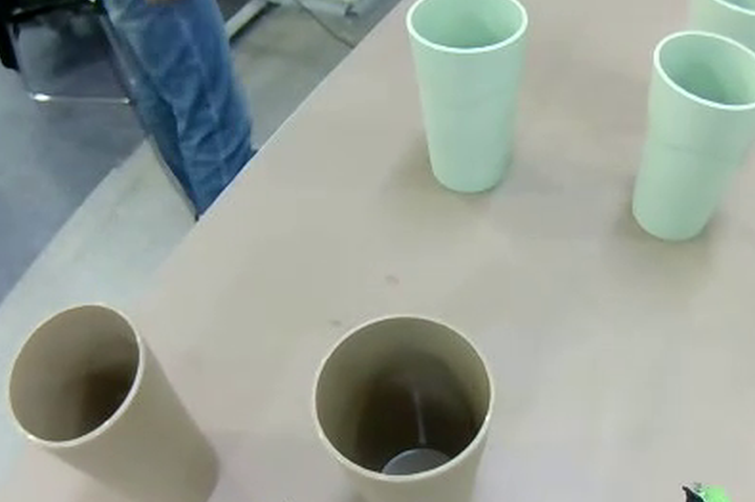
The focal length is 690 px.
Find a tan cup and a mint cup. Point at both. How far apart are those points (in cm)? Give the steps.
Tan cup: pixel (94, 401), depth: about 39.5 cm
Mint cup: pixel (467, 29), depth: about 51.7 cm
Gap across the image: about 36.7 cm
Depth gap = 51.7 - 39.5 = 12.2 cm
Distance = sqrt(gap across the image^2 + depth gap^2) = sqrt(36.7^2 + 12.2^2) = 38.7 cm
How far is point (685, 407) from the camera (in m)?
0.476
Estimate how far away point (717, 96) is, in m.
0.491
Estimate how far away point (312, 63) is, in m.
2.140
